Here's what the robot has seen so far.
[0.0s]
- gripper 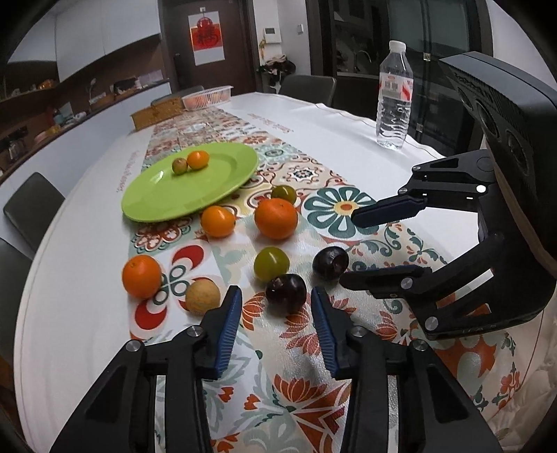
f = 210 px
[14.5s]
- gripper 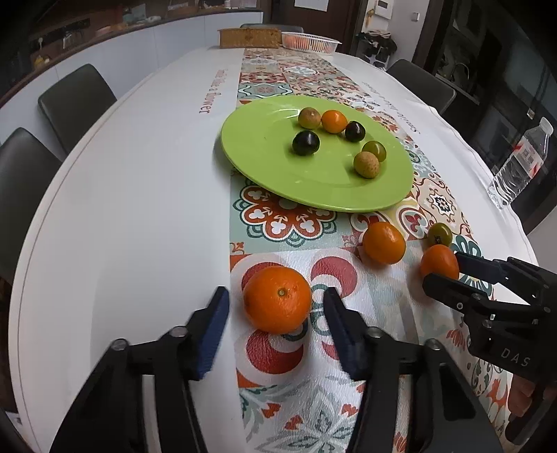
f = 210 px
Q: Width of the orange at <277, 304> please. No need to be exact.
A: 37 mm
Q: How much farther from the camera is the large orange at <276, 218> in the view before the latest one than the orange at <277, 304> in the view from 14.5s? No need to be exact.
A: 77 mm
